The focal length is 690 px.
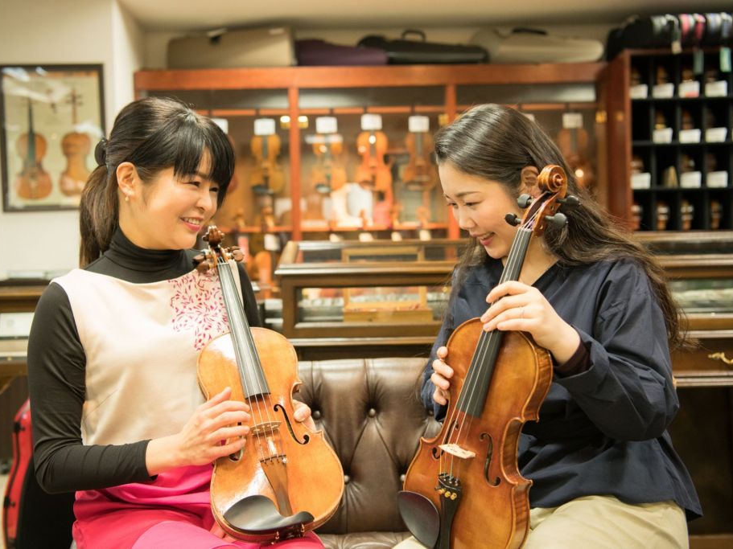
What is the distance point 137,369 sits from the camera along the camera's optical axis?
1.41 meters

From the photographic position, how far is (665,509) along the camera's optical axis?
132cm

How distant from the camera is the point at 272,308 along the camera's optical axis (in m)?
2.85

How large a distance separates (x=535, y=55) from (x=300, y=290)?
3.50 meters

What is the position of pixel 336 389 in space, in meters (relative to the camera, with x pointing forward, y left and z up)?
(1.91, 0.08, -0.32)

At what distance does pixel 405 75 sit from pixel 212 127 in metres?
3.68

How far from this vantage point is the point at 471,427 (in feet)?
4.13

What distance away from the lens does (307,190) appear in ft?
16.9

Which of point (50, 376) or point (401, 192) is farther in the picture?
point (401, 192)

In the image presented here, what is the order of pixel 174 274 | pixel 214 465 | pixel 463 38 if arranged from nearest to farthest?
pixel 214 465, pixel 174 274, pixel 463 38

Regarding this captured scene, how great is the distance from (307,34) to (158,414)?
15.1 ft

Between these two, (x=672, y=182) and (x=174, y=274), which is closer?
(x=174, y=274)

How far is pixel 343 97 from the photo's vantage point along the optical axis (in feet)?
16.6

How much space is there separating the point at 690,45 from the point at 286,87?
2.85m

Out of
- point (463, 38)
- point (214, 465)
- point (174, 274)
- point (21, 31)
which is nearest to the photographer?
point (214, 465)

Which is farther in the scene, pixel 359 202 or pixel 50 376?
pixel 359 202

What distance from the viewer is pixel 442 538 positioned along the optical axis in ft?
4.12

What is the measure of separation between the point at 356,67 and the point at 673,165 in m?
2.44

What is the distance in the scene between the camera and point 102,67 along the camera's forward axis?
15.3 feet

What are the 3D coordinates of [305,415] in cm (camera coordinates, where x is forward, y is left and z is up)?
(133, 12, -27)

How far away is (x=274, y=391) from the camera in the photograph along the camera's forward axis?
1.35m

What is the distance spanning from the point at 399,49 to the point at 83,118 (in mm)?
2266

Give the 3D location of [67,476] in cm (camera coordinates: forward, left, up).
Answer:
(129, 56, -38)
